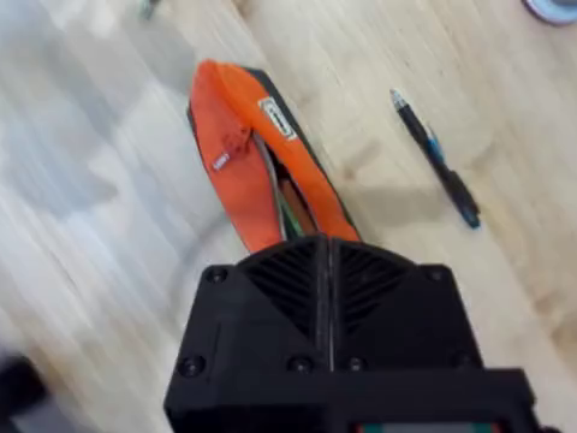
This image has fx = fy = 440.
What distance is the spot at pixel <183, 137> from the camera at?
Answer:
About 39 cm from the camera.
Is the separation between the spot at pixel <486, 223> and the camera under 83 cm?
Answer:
Yes
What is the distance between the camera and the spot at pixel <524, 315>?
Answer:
About 40 cm.
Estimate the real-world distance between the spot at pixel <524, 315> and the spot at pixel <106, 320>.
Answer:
Approximately 38 cm.
